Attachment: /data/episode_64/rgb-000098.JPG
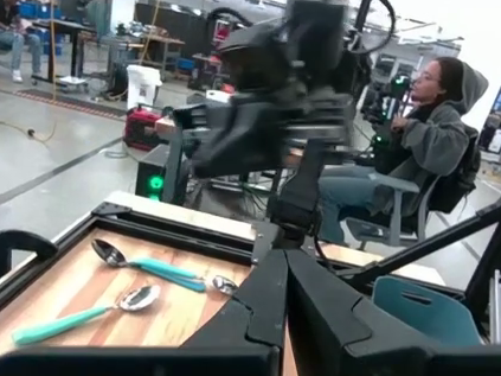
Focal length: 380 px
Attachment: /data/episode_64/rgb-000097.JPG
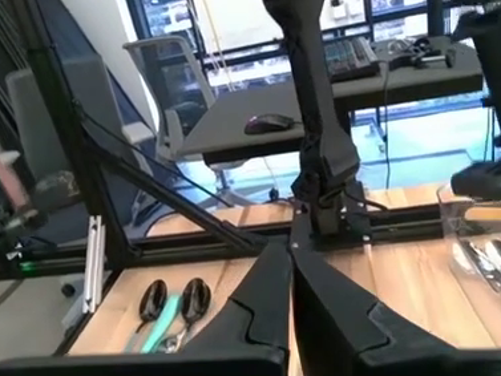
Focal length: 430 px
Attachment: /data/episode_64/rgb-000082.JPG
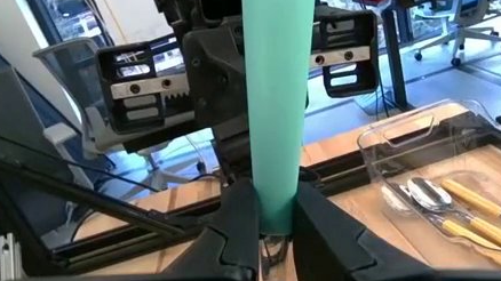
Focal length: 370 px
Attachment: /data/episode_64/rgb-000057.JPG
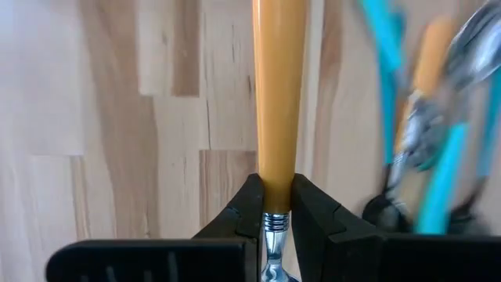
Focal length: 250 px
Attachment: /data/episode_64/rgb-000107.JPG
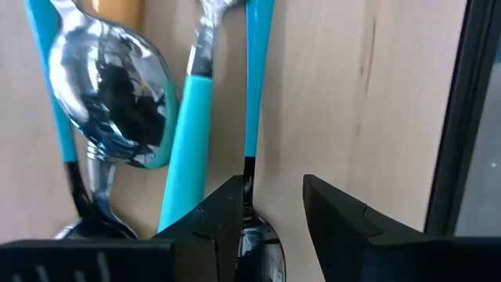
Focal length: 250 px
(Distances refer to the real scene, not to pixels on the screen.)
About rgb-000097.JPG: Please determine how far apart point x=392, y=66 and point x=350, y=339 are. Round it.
4 feet

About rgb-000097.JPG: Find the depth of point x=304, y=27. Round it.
2 feet

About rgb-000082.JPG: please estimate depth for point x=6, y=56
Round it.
10 feet

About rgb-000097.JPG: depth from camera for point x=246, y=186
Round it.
9 feet

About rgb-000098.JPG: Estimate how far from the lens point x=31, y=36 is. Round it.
16 feet

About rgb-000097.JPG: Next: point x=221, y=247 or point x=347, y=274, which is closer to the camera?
Point x=347, y=274

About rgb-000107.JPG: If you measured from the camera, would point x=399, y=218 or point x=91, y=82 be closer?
Point x=91, y=82

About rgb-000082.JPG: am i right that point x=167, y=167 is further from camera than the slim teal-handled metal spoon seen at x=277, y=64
Yes

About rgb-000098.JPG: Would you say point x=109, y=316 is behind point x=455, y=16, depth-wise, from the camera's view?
No

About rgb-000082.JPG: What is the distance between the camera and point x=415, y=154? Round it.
2 feet

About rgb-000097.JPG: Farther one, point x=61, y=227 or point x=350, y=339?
Point x=61, y=227

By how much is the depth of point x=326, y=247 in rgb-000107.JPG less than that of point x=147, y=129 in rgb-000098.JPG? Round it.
12 feet

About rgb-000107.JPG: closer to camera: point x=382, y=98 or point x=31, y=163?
Point x=31, y=163

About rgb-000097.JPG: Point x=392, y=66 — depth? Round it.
3 feet

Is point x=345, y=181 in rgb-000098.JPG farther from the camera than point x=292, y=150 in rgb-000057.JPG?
Yes

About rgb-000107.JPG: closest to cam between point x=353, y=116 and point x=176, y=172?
Point x=176, y=172

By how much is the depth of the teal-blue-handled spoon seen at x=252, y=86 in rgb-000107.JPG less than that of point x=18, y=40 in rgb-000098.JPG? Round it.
16 feet

